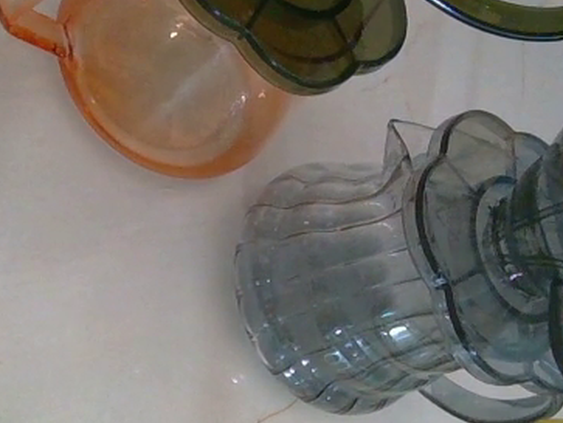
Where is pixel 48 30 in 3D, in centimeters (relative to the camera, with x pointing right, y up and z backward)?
(-8.0, 6.3, -20.3)

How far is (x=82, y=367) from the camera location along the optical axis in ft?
0.687

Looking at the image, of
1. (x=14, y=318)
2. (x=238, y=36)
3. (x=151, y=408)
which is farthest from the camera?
(x=151, y=408)

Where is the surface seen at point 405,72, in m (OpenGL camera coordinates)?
(0.072, 0.082, -0.369)

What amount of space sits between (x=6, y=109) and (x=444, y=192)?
15.7cm

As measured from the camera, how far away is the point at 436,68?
1.274 ft

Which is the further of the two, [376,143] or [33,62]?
[376,143]

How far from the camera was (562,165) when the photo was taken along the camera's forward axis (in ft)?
0.550

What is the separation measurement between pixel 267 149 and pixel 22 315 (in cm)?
13.7

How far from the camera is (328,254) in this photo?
0.221m

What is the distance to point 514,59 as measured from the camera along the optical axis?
0.447 metres

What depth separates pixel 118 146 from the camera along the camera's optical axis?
0.231 metres

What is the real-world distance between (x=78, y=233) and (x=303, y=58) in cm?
10.4

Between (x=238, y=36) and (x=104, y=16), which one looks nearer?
(x=238, y=36)

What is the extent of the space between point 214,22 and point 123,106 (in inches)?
3.10

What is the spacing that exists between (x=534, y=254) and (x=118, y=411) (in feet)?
0.480

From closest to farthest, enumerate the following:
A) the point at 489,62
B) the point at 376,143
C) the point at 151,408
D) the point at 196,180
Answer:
the point at 151,408
the point at 196,180
the point at 376,143
the point at 489,62

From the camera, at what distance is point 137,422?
0.217 metres

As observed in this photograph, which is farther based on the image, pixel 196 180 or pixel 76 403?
pixel 196 180

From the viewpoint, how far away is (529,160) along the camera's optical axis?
225 millimetres

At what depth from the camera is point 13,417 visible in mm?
191

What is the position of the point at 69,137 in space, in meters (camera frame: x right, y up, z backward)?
(-0.082, 0.029, -0.229)
